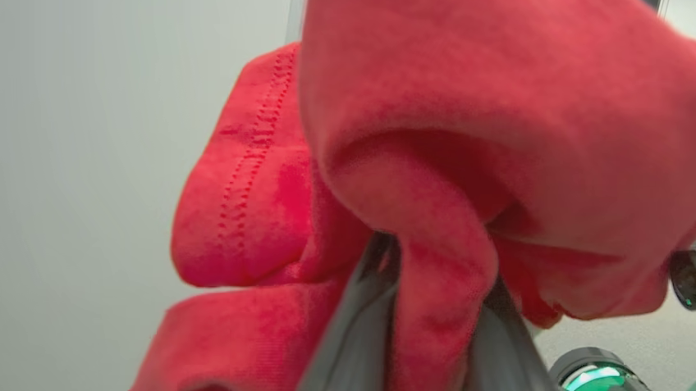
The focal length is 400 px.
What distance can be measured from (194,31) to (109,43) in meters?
0.129

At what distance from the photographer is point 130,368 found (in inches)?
31.65

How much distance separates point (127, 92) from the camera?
69.5 centimetres

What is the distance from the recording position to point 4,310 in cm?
67.3

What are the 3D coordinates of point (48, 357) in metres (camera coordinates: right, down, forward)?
(-0.492, 0.270, 0.723)

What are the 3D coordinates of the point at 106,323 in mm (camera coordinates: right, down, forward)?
(-421, 226, 763)

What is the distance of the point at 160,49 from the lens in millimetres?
703

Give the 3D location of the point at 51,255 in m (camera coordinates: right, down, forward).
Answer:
(-0.462, 0.094, 0.692)

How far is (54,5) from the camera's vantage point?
61.4cm

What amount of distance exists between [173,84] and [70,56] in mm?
142

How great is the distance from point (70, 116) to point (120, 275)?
0.277 m

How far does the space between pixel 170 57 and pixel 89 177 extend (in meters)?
0.231

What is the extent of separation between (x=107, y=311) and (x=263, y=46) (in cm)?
55.1

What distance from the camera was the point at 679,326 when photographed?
71.9 centimetres

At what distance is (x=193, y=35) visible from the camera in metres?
0.724

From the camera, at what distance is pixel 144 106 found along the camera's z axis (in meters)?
0.713

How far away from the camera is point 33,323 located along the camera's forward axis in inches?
27.56
